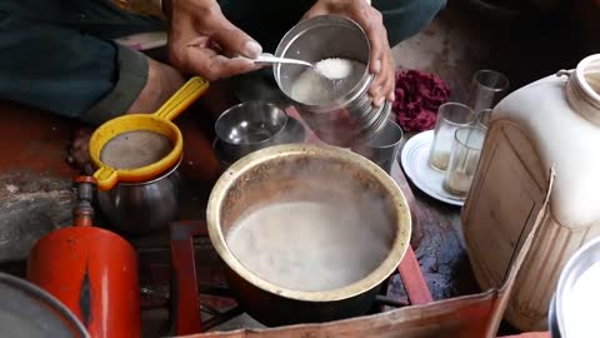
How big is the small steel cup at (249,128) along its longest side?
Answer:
0.09m
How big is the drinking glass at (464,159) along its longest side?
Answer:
0.10m
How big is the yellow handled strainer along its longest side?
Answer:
0.19m
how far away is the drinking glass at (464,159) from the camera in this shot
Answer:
1.33m
